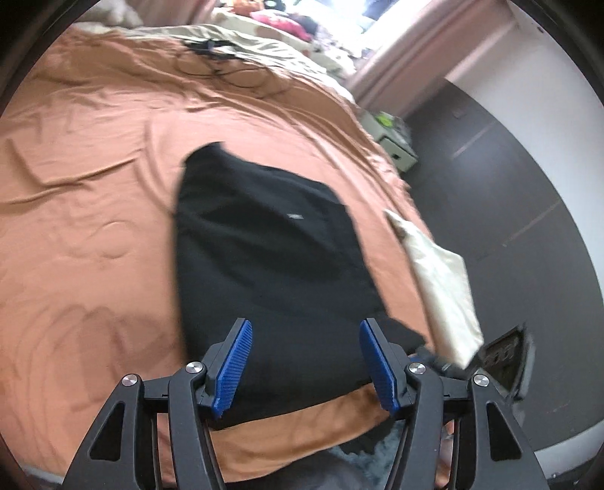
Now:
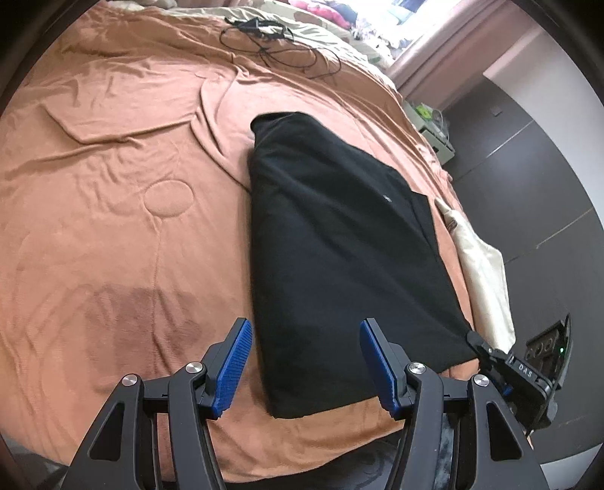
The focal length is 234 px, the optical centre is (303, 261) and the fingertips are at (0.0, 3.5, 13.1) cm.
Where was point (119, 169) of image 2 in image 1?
[74, 213]
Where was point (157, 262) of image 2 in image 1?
[107, 298]
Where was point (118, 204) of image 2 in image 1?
[74, 247]
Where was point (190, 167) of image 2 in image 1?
[133, 208]
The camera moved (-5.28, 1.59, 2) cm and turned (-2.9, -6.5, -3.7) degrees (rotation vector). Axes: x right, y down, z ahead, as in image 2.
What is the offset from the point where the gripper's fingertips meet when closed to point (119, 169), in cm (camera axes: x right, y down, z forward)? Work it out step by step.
Match in image 1: (74, 213)
Lens distortion: too large to triangulate
Estimated depth ≈ 18.6 cm
Right of the camera ≈ -20.7 cm
Down from the camera ≈ -10.4 cm
Offset = (right, down, depth) − fingertips = (-20.7, -10.4, 18.6) − (0.0, 3.5, 13.1) = (-20.7, -13.9, 5.5) cm
Between the fingers? no
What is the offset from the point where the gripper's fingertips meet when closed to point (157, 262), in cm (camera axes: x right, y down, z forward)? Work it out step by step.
Match in image 1: (107, 298)
Lens distortion: too large to triangulate
Estimated depth ≈ 17.4 cm
Right of the camera ≈ -12.6 cm
Down from the camera ≈ 0.1 cm
Offset = (right, down, depth) − fingertips = (-12.6, 0.1, 17.4) − (0.0, 3.5, 13.1) = (-12.6, -3.4, 4.3) cm
Between the fingers? no
